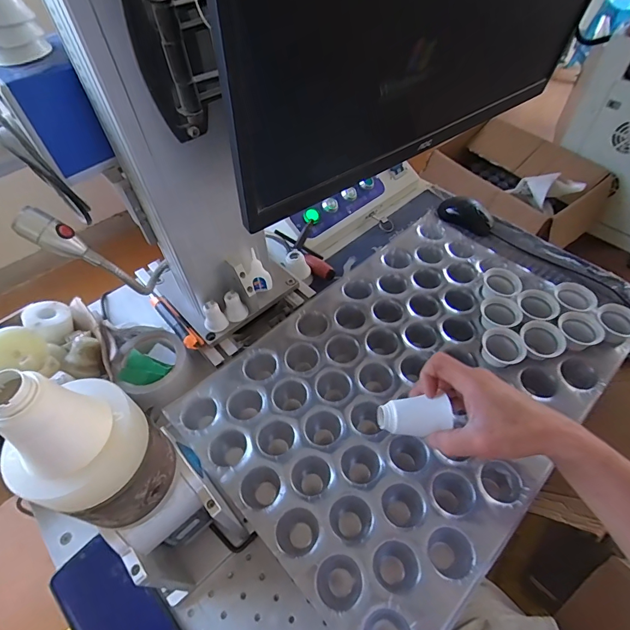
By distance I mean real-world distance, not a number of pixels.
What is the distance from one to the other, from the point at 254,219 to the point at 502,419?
0.30m

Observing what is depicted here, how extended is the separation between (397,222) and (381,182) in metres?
0.09

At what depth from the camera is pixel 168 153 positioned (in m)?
0.39

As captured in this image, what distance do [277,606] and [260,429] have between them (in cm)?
18.0

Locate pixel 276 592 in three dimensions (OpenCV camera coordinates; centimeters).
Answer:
(-4.1, 29.6, 41.6)

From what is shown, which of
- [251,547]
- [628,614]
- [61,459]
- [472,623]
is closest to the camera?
[61,459]

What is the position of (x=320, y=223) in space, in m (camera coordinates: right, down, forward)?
(0.010, -0.169, 0.723)

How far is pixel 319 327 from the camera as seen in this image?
0.59 m

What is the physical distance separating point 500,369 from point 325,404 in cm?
24.2

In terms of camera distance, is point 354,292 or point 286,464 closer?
point 286,464

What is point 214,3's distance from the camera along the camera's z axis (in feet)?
0.79

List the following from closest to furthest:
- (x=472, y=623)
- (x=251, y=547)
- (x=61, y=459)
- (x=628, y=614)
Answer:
1. (x=61, y=459)
2. (x=251, y=547)
3. (x=472, y=623)
4. (x=628, y=614)

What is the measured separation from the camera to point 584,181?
155.3cm

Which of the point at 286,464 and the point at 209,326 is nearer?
the point at 286,464

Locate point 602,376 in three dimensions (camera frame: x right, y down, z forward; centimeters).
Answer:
(38.5, 8.3, 52.2)

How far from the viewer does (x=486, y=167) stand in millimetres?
1848

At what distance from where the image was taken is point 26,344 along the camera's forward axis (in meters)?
0.52

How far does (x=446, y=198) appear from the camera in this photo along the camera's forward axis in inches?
31.97

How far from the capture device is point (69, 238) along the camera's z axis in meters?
0.38

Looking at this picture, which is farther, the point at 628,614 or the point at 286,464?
the point at 628,614

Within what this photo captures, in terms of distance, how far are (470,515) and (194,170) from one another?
46.9 cm

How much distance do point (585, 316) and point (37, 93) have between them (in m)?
0.69

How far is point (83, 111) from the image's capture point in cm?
38.3
